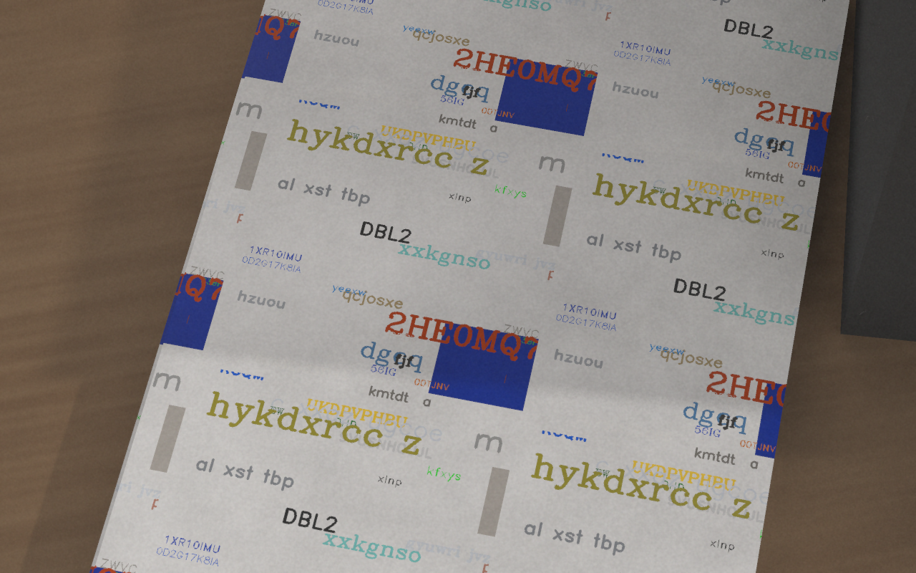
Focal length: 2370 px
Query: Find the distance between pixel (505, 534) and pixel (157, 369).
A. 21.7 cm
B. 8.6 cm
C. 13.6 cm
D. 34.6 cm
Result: B
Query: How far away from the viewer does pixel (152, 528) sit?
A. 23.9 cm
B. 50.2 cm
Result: B
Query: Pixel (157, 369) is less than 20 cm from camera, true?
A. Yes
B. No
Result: B
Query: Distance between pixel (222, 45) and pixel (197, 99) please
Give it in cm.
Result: 1.7 cm
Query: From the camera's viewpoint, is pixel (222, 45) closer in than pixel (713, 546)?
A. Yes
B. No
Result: B
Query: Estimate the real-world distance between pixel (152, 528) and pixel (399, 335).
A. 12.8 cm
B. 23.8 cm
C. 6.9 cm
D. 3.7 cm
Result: C
